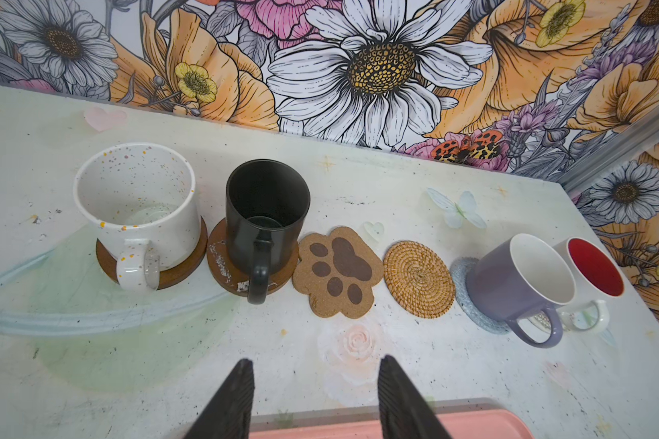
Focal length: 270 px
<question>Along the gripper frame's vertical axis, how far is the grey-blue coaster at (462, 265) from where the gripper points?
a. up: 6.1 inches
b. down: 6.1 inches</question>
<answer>b.</answer>
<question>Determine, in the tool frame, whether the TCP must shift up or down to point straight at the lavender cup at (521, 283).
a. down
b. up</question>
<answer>a.</answer>
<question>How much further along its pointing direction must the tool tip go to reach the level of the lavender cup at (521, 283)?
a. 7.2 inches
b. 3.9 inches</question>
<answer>a.</answer>
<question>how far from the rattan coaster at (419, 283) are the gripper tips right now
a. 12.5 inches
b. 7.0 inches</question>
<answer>a.</answer>
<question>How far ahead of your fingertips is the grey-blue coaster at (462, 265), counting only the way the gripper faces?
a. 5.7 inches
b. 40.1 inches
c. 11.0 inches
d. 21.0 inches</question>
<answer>c.</answer>
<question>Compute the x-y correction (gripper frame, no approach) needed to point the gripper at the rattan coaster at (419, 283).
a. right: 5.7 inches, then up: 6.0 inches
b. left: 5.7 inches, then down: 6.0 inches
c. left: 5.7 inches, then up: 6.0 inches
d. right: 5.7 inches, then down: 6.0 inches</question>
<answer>d.</answer>
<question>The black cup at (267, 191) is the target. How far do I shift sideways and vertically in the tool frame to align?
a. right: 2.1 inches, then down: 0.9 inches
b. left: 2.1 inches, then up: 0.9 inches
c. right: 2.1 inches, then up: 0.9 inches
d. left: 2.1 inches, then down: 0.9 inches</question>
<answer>d.</answer>
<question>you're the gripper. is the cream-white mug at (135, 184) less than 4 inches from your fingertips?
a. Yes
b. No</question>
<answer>b.</answer>
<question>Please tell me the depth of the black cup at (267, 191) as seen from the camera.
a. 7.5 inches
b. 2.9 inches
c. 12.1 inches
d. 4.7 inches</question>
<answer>c.</answer>
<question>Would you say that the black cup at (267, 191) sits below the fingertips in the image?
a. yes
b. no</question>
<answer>b.</answer>
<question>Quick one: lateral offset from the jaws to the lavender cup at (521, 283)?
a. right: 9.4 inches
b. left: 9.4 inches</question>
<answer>a.</answer>
